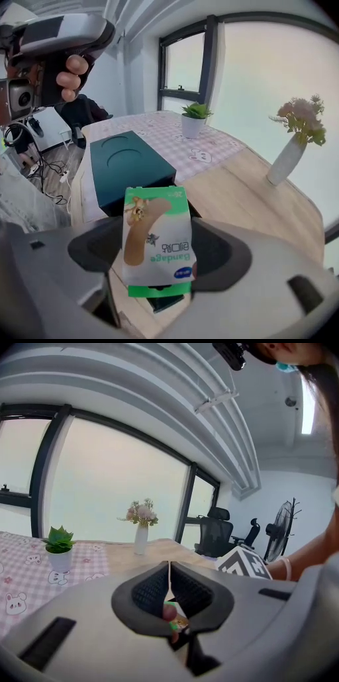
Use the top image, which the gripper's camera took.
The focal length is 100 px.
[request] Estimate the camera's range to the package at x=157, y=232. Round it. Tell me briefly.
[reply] It's roughly 0.09 m from the lens.
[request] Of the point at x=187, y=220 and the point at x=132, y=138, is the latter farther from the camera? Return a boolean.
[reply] True
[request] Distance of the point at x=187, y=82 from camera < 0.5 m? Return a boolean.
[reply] False
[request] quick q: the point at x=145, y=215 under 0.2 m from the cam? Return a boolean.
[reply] True
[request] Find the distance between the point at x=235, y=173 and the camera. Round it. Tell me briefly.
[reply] Around 0.31 m.
